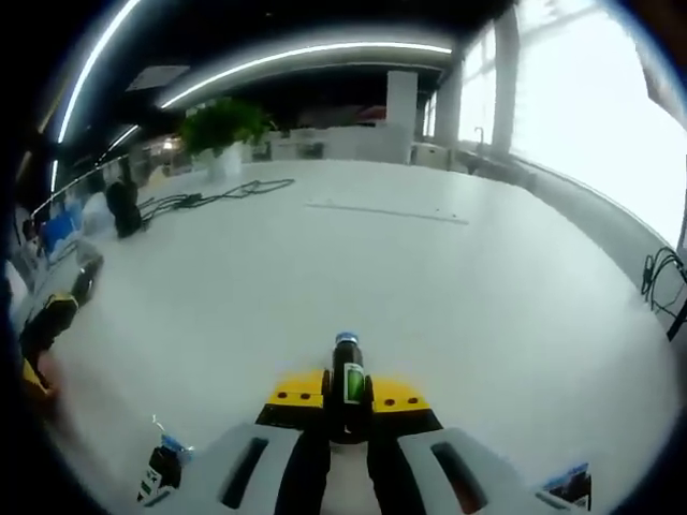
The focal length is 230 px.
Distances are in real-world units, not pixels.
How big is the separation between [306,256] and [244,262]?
77mm

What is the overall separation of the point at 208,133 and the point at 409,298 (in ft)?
2.551

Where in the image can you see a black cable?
[194,200]

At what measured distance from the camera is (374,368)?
143mm

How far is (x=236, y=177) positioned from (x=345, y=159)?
0.661 metres

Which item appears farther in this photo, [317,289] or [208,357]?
[317,289]

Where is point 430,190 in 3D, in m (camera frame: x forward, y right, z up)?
(0.538, 0.195, 0.191)

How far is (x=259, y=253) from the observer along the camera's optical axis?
0.267 m

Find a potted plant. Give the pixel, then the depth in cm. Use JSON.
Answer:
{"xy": [217, 127], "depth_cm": 53.9}

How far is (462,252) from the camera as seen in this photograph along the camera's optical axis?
27.7cm

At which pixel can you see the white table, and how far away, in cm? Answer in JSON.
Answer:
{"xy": [451, 290], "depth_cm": 21.4}

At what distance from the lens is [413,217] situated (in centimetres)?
37.8

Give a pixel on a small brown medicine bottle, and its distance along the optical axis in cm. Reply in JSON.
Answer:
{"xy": [347, 381], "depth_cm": 10.5}

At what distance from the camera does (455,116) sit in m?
3.302

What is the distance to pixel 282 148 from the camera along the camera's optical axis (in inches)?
160.30

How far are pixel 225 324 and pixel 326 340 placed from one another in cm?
9.0

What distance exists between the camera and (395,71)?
3690mm

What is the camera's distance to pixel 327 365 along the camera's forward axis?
14.5 centimetres

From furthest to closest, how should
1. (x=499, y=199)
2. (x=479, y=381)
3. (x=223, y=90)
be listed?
(x=223, y=90) > (x=499, y=199) > (x=479, y=381)

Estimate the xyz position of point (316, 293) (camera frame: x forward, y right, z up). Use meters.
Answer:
(0.209, -0.036, -0.026)

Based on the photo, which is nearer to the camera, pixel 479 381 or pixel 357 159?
pixel 479 381
